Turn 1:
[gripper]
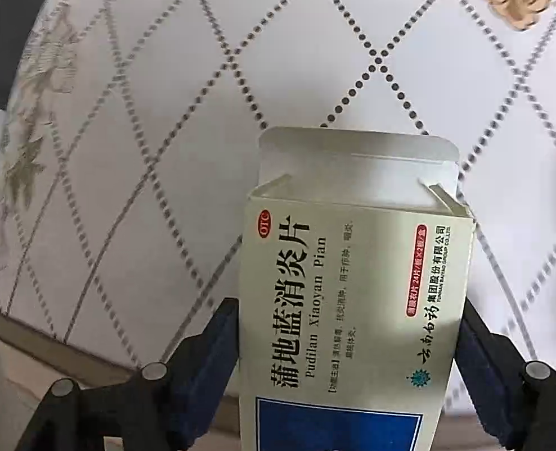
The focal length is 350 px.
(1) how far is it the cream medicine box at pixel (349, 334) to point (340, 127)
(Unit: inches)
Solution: around 4.1 inches
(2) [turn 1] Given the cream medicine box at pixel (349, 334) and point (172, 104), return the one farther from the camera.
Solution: point (172, 104)
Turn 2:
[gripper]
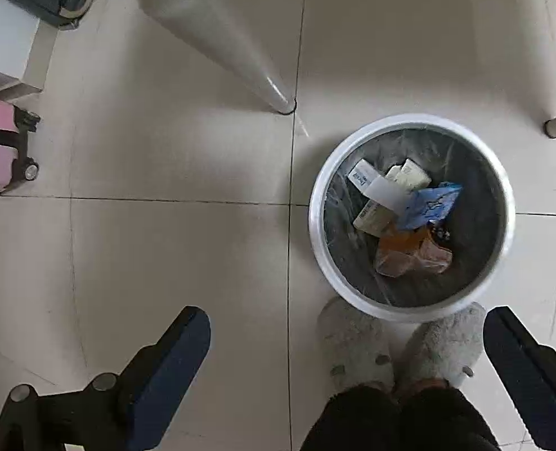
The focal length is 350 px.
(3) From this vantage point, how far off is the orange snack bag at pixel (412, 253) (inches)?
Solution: around 18.7 inches
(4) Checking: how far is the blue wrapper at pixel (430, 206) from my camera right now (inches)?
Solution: around 18.7 inches
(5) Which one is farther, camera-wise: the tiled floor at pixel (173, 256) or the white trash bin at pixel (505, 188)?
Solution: the tiled floor
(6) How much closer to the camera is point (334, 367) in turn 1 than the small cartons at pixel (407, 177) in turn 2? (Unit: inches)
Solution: 17.2 inches
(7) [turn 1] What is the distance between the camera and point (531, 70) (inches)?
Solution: around 5.4 inches
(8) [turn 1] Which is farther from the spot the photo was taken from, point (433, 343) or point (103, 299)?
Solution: point (103, 299)
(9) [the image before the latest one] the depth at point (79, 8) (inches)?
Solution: around 8.2 inches
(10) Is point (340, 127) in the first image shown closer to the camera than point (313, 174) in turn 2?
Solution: yes
